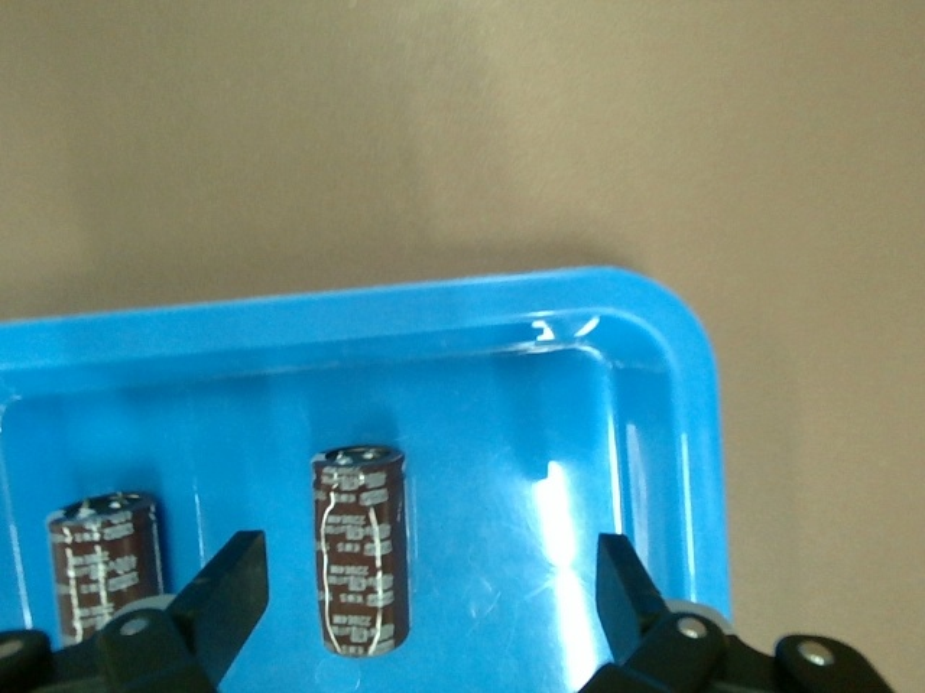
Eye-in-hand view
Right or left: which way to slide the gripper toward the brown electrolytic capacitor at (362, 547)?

Left!

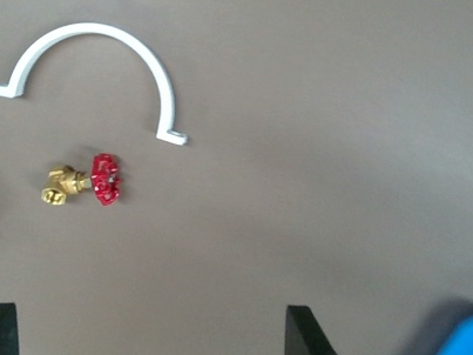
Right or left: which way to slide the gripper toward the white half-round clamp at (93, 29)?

Left!

